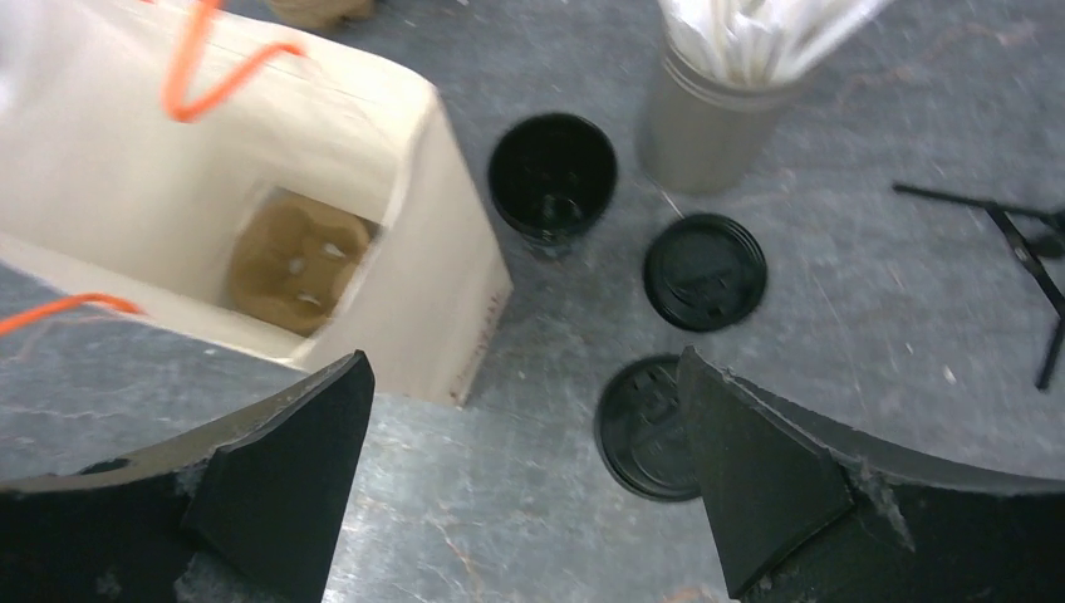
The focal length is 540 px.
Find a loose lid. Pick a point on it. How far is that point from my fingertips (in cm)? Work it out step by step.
Where the fingertips would meet: pixel (524, 364), depth ≈ 15.0 cm
Loose lid: pixel (703, 270), depth ≈ 42.4 cm
Forward = object depth - fingertip depth = 42.4 - 15.0 = 27.4 cm
Right of the fingertips ≈ 13.8 cm
Down from the fingertips ≈ -4.2 cm
Straight-line distance = √(forward² + right² + down²) = √(27.4² + 13.8² + (-4.2)²) = 31.0 cm
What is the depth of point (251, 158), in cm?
39.6
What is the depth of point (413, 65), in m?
0.512
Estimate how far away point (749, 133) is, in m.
0.364
